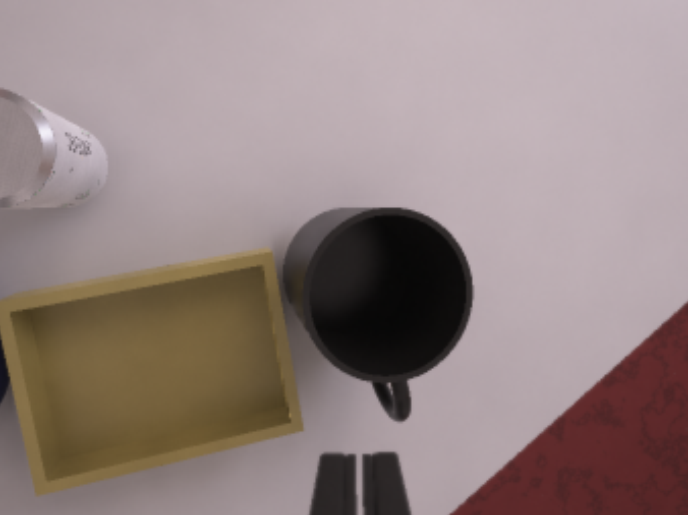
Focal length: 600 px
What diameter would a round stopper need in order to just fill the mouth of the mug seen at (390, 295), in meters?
Roughly 0.088 metres.

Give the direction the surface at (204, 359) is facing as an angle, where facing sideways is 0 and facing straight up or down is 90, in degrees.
Roughly 90°.

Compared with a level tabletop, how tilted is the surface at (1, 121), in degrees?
Roughly 0°.

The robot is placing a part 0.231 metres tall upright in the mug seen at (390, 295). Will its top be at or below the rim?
No.

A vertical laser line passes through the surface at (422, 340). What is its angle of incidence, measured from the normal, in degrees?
Roughly 90°.

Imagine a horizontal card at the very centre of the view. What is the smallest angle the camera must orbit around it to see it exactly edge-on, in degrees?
Roughly 78°.

